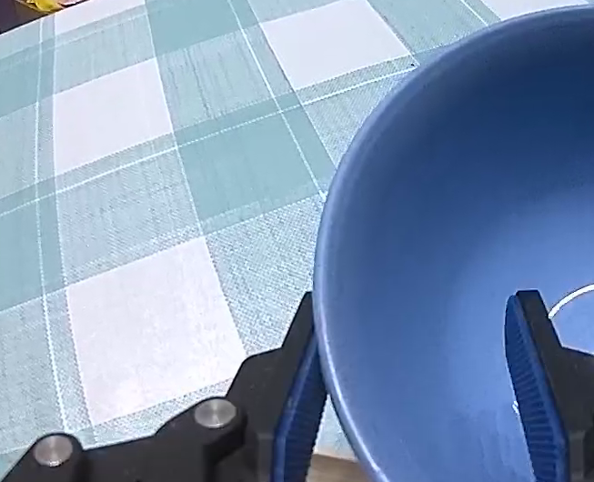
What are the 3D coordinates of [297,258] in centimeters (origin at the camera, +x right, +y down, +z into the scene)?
(0.0, 0.8, 25.7)

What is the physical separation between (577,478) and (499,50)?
0.391 ft

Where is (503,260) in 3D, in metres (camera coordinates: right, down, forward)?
(0.063, 0.007, 0.164)

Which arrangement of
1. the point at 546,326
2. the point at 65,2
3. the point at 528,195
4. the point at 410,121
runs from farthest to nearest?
the point at 65,2
the point at 528,195
the point at 410,121
the point at 546,326

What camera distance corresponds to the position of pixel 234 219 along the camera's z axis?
0.898ft

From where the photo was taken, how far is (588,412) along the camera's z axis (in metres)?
0.078

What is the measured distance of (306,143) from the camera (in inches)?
11.64

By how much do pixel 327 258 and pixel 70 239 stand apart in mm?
207

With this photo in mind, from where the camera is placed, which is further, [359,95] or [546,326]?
[359,95]

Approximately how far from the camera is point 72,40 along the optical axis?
15.00 inches

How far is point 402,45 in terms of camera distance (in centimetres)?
33.2

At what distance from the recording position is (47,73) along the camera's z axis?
0.363m

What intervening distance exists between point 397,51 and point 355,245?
24.0cm

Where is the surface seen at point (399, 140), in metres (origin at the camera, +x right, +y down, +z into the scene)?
(0.026, -0.025, 0.137)

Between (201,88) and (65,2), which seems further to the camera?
(65,2)

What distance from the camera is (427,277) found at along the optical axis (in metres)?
0.149

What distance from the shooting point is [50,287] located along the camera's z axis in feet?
0.871

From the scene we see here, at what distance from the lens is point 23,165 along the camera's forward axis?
316mm

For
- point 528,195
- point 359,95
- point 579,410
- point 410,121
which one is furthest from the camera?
point 359,95

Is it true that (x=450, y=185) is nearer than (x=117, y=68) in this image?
Yes

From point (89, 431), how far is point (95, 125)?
184 mm

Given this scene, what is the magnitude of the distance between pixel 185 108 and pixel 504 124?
0.216 meters

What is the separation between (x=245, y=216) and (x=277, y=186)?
0.92 inches
